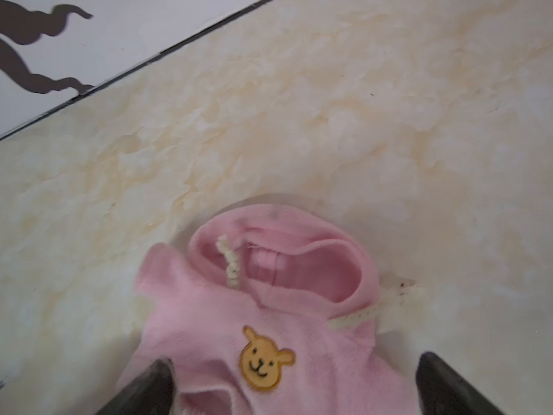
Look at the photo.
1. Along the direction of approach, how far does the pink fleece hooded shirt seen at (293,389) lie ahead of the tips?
5 cm
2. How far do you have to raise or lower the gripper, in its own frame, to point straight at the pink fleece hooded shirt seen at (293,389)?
8 cm down
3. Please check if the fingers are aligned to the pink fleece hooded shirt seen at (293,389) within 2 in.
no
